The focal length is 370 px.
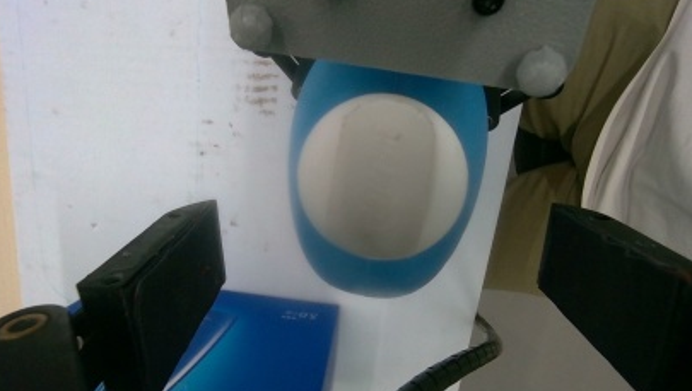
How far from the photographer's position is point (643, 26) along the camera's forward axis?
1.225 ft

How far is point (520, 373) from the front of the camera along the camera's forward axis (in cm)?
113.9

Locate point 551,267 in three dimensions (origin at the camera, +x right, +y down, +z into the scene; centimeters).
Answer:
(5.0, 1.8, 9.1)

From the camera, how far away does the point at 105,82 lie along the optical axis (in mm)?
358

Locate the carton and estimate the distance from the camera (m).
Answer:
[263, 347], 0.313 m

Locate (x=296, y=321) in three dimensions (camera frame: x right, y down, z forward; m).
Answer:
(-0.047, 0.120, 0.352)

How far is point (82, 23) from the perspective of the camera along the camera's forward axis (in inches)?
13.64

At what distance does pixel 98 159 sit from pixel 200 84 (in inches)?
5.42

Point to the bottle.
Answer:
(383, 270)

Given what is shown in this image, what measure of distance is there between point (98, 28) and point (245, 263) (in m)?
0.27

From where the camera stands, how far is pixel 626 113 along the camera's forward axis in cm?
39.0

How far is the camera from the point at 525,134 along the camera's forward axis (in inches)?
22.02

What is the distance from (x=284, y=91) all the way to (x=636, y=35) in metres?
0.36

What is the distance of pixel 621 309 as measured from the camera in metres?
0.07

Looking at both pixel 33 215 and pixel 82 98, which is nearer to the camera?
pixel 82 98

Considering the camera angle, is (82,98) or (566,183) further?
(566,183)

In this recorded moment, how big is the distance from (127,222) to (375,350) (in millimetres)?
296

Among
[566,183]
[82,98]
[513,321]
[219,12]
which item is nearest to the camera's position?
[219,12]

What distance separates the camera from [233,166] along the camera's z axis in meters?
0.36
